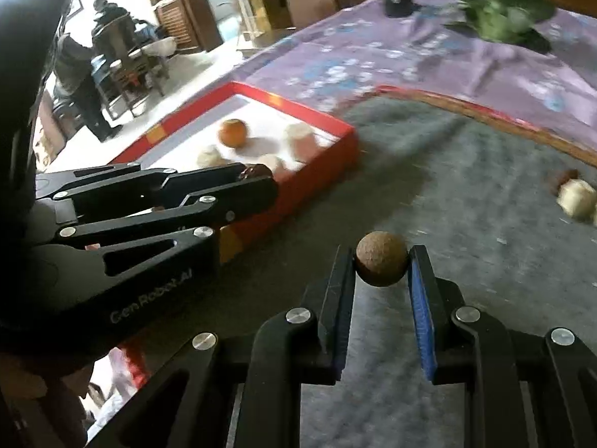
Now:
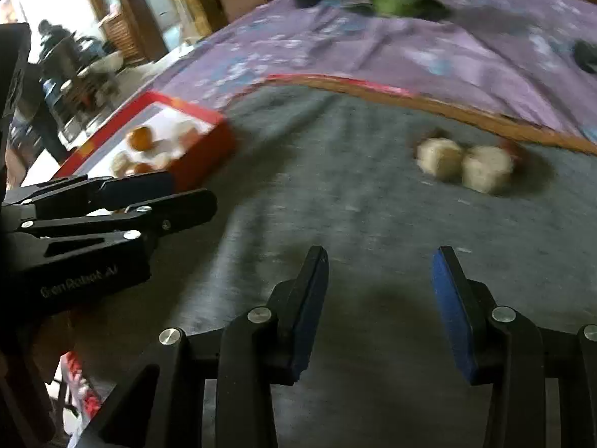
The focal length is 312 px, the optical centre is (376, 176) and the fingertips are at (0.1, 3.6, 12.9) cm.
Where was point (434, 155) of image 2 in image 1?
[574, 196]
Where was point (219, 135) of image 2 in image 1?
[346, 147]
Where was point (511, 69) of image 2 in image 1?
out of view
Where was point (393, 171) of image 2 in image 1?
[533, 206]
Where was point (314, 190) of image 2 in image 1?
[458, 217]
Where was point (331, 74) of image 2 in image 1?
[452, 95]
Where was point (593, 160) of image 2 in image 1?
out of view
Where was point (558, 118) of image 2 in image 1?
out of view
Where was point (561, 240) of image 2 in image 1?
out of view
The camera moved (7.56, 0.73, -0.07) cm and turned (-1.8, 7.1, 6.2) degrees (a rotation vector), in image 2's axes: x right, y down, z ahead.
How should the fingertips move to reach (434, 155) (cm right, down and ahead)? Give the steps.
Same point in image 1: (574, 196)
Lens distortion: too large to triangulate
Depth ≈ 19.5 cm
Right of the camera = (x - centre x) * depth / focal length = (434 - 376) * 19.5 / 312 = 3.6 cm
Down from the camera = (y - centre y) * depth / focal length = (155 - 176) * 19.5 / 312 = -1.3 cm
Offset = (right, down, depth) - fingertips = (3.6, -1.3, 19.5) - (0.1, 3.6, 12.9) = (3.5, -4.9, 6.6) cm
Would the fingertips close on that exact spot? no
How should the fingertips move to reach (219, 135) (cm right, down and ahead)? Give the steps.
Same point in image 1: (346, 147)
Lens distortion: too large to triangulate
Depth ≈ 23.9 cm
Right of the camera ≈ -13.2 cm
Down from the camera ≈ -3.5 cm
Offset = (right, down, depth) - fingertips = (-13.2, -3.5, 23.9) - (0.1, 3.6, 12.9) = (-13.3, -7.1, 11.0) cm
Would the fingertips close on that exact spot? no
